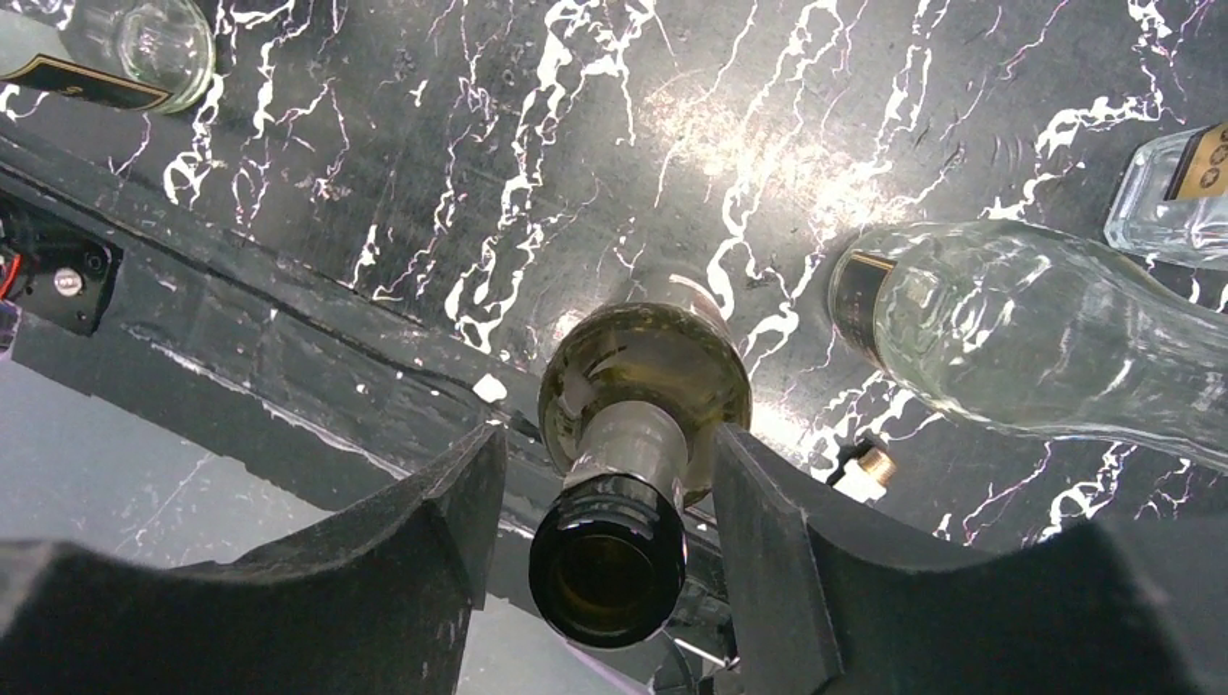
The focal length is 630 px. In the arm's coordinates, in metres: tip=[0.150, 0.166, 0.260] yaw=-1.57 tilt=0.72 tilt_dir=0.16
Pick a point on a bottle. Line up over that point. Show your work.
Bottle: at (1004, 314)
Going straight down, the gripper lands at: (607, 434)
Gap right in the picture ≈ 0.123 m
Gap up in the picture ≈ 0.021 m
Picture right, in the arm's axes = (cos(yaw), sin(yaw)) = (cos(-1.57), sin(-1.57)) = (0.001, -1.000)
Picture up, in the arm's axes = (-sin(yaw), cos(yaw)) = (1.000, 0.001)
Move = gap right × picture right + gap up × picture up = 0.123 × (0.001, -1.000) + 0.021 × (1.000, 0.001) = (0.021, -0.123) m
Target = tip + move = (0.150, 0.166) + (0.021, -0.123) = (0.171, 0.043) m
Length of the move = √(0.021² + (-0.123)²) = 0.125 m
Lined up already (within 0.02 m)? 0.125 ≥ 0.02, so no
